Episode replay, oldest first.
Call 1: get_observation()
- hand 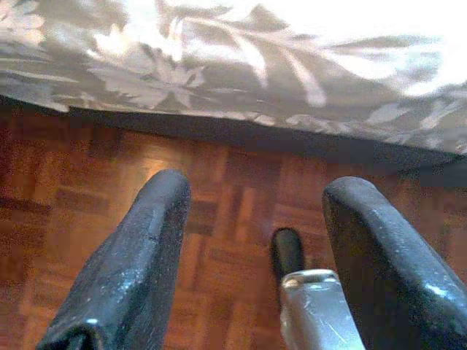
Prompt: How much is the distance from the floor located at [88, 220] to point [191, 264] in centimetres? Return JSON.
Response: {"estimate_cm": 26.1}

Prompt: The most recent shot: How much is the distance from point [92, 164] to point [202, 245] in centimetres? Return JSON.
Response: {"estimate_cm": 32.1}

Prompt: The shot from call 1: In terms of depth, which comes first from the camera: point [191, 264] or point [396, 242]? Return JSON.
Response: {"estimate": "point [396, 242]"}

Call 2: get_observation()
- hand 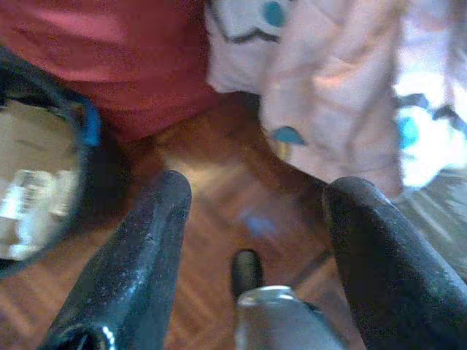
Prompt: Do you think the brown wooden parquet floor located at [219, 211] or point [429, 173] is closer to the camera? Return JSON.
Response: {"estimate": "point [429, 173]"}

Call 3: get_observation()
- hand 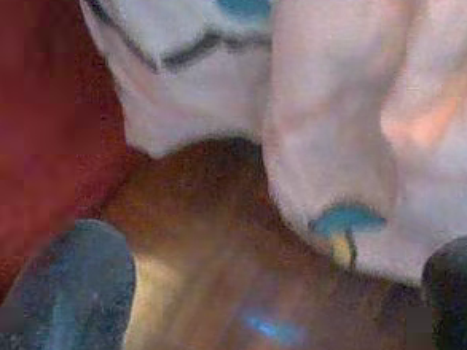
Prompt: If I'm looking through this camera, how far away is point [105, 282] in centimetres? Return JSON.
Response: {"estimate_cm": 8.4}

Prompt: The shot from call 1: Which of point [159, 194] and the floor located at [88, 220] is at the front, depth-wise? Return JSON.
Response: {"estimate": "point [159, 194]"}

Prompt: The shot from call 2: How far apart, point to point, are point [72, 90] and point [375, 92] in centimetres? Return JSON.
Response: {"estimate_cm": 38.2}

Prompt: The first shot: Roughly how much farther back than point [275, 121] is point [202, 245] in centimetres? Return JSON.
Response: {"estimate_cm": 26.5}

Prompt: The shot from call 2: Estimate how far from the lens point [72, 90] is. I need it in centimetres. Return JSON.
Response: {"estimate_cm": 40.4}

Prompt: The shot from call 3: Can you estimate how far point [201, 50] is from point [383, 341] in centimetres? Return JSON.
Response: {"estimate_cm": 41.5}

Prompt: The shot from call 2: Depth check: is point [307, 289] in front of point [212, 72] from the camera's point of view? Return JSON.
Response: {"estimate": false}

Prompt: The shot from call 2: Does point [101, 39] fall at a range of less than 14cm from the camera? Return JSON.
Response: {"estimate": false}

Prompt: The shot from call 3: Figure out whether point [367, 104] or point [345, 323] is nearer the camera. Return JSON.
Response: {"estimate": "point [367, 104]"}

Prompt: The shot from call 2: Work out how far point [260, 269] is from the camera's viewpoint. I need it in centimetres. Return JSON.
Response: {"estimate_cm": 64.0}

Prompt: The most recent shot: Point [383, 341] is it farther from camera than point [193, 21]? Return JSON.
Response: {"estimate": true}

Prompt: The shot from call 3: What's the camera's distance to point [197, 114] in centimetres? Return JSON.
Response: {"estimate_cm": 35.6}

